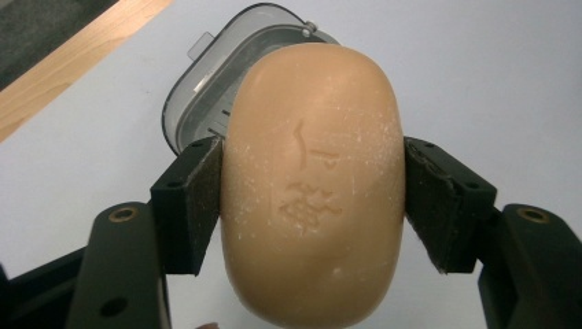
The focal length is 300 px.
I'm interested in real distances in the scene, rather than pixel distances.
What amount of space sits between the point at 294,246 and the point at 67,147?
0.241m

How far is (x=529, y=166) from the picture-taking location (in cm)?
22.3

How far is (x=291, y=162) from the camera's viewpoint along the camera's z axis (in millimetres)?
76

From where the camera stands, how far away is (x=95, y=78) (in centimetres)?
25.3

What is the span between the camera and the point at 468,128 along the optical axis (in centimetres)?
23.2

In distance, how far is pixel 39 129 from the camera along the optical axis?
9.42 inches

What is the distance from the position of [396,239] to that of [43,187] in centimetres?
26.0

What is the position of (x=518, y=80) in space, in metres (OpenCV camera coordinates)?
(0.189, -0.070, 0.244)

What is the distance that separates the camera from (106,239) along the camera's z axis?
0.062m

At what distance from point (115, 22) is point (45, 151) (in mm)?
143

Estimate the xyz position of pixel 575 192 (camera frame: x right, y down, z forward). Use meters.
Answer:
(0.211, 0.021, 0.217)

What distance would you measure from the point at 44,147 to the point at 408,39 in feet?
1.029

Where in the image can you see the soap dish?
(207,103)

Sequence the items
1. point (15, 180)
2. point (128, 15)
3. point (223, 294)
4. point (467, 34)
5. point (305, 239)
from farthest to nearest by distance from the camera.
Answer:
1. point (128, 15)
2. point (467, 34)
3. point (15, 180)
4. point (223, 294)
5. point (305, 239)

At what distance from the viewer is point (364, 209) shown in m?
0.077

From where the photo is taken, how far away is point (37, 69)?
27.6 centimetres

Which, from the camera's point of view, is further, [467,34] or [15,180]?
[467,34]

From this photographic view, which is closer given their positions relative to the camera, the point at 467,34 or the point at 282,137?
the point at 282,137

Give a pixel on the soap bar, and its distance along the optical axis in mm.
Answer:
[312,185], 75 mm
